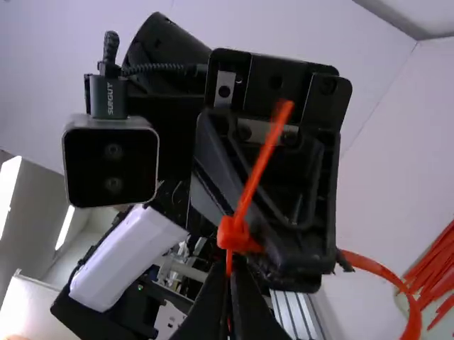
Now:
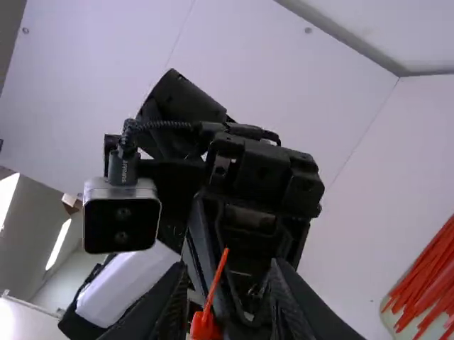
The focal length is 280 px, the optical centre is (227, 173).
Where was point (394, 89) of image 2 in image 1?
[411, 55]
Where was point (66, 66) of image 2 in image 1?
[51, 38]
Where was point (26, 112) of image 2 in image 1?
[13, 90]
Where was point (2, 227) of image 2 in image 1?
[9, 209]
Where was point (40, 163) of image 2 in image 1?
[32, 145]
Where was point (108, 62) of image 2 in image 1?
[97, 32]
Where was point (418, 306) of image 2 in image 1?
[436, 290]
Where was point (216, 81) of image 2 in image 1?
hidden
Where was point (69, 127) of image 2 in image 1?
[60, 105]
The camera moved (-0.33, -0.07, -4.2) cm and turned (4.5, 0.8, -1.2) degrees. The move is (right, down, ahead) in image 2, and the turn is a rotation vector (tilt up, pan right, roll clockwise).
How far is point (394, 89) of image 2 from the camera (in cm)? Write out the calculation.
In image 1: (411, 55)
Lens distortion: small
With the camera's turn undone = (411, 55) rotated by (-4.5, -0.8, 1.2) degrees = (402, 85)
Shift in x = 402 - 394 = 8 px, too small to triangulate
Estimated depth ≈ 78.6 cm
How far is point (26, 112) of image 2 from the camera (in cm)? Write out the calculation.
In image 1: (13, 90)
Lens distortion: small
With the camera's turn undone = (13, 90) rotated by (-4.5, -0.8, 1.2) degrees = (13, 108)
Shift in x = 13 - 26 = -13 px
Pixels from centre = 13 - 227 = -214 px
Depth = (focal length · move right - pixels from centre · move ahead) / shift = (280 · (-0.33) - (-214) · (-4.2)) / (-13) = (-92.4 - 898.8) / (-13) = -991.2 / (-13) = 76.2 cm
